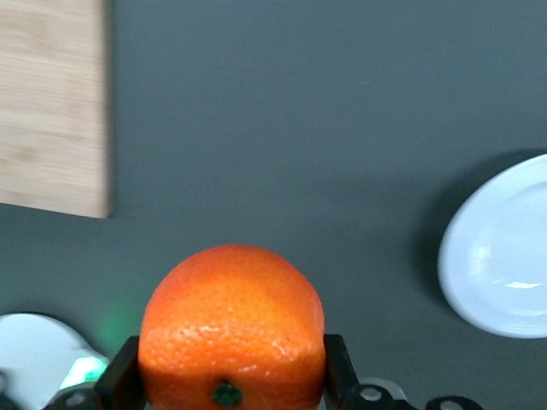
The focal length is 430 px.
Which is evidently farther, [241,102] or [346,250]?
[346,250]

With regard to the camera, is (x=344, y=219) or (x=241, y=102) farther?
(x=344, y=219)

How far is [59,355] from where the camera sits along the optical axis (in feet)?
1.744

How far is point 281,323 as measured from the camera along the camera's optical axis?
0.427 feet

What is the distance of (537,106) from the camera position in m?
0.411

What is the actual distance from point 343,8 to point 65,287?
0.452 metres

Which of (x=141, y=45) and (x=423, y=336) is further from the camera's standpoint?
(x=423, y=336)

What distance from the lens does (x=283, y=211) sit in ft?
1.536

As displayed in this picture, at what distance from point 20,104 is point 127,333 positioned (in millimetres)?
307

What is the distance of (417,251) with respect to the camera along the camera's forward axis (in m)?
0.481

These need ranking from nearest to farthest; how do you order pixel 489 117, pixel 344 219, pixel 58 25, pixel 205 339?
pixel 205 339, pixel 58 25, pixel 489 117, pixel 344 219

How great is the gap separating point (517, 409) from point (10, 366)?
2.116 ft

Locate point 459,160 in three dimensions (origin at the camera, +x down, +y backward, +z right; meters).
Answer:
(-0.045, -0.437, 0.190)

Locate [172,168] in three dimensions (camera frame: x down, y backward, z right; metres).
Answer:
(-0.039, -0.453, -0.108)

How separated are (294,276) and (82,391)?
0.076 meters

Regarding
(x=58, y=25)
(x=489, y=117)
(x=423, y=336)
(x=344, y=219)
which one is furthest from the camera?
(x=423, y=336)

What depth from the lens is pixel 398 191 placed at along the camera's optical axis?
0.453 metres

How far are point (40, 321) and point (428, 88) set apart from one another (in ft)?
1.757

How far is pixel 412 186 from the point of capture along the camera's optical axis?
451mm

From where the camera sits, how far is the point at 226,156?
17.55 inches

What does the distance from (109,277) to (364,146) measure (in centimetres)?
34.0

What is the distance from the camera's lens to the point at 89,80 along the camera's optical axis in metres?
0.408

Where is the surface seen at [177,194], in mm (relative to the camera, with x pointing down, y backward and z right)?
(-11, -466, -106)
